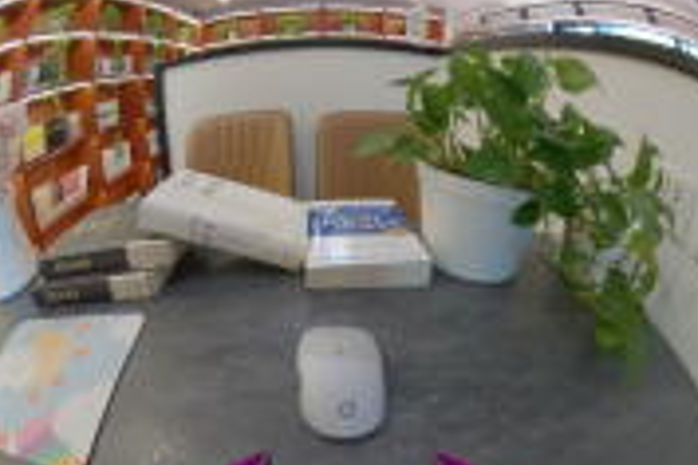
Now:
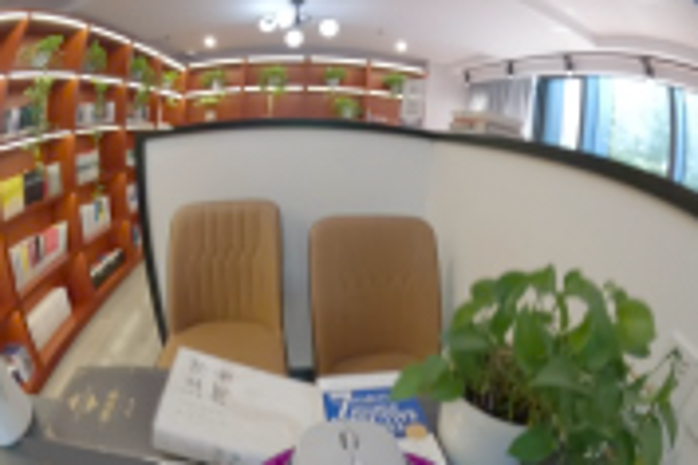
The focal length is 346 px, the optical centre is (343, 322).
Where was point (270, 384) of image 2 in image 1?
[258, 195]
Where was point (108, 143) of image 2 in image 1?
[127, 92]
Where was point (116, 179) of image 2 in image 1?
[136, 124]
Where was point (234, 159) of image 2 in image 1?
[247, 78]
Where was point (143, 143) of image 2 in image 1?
[161, 72]
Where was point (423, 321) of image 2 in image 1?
hidden
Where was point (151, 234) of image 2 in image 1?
[170, 153]
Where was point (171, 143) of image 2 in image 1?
[188, 69]
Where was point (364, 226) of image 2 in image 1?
[368, 118]
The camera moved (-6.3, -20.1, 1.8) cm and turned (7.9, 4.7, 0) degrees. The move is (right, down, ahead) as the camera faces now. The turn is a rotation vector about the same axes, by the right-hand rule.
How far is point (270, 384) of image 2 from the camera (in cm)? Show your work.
In image 1: (258, 195)
Lens distortion: too large to triangulate
Depth ≈ 45.2 cm
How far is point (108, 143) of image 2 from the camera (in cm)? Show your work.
In image 1: (127, 92)
Lens distortion: too large to triangulate
Depth ≈ 209.6 cm
